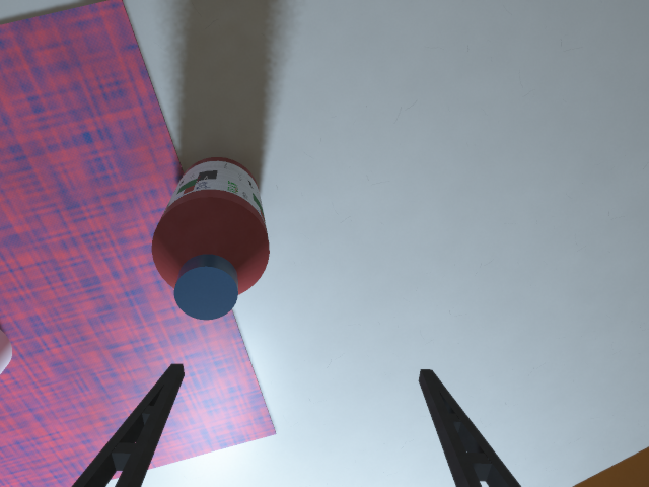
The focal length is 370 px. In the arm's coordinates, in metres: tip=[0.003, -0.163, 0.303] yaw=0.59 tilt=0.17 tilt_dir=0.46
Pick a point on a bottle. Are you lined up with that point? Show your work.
Bottle: at (212, 237)
Going straight down, the gripper lands at: (259, 175)
Gap right in the picture ≈ -0.031 m
Gap up in the picture ≈ 0.002 m
Picture right, in the arm's axes = (cos(yaw), sin(yaw)) = (cos(0.59), sin(0.59)) = (0.831, 0.556)
Picture up, in the arm's axes = (-sin(yaw), cos(yaw)) = (-0.556, 0.831)
Move = gap right · picture right + gap up · picture up = -0.031 · (0.831, 0.556) + 0.002 · (-0.556, 0.831) = (-0.027, -0.016) m
Target = tip + move = (0.003, -0.163) + (-0.027, -0.016) = (-0.024, -0.179) m
Length of the move = √((-0.027)² + (-0.016)²) = 0.031 m
Lined up (within 0.02 m)? 0.031 ≥ 0.02, so no
